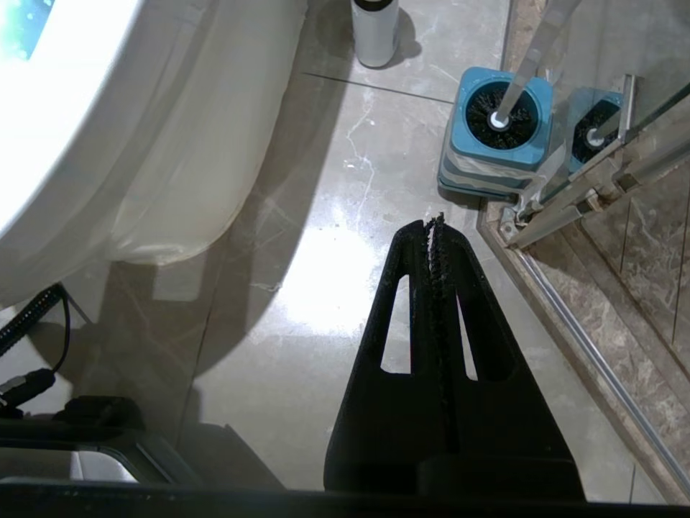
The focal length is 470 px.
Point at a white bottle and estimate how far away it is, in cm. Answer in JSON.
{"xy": [375, 29], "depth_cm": 59.5}
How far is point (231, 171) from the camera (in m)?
0.58
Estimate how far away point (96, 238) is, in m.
0.35
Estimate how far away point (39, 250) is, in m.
0.27
